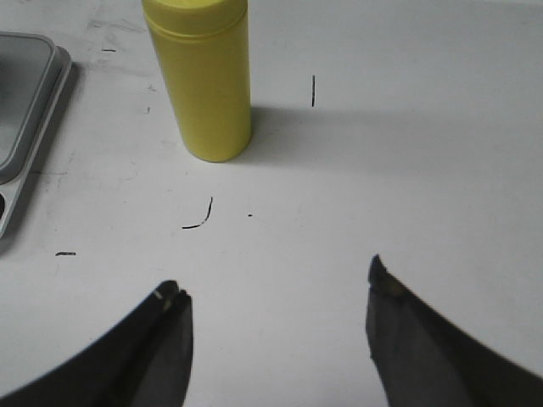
- the bottle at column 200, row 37 ahead of fingertips along the tool axis (millimetres): 159
- the bottle offset from gripper (L/R) (millimetres; use signs: + is left): 43
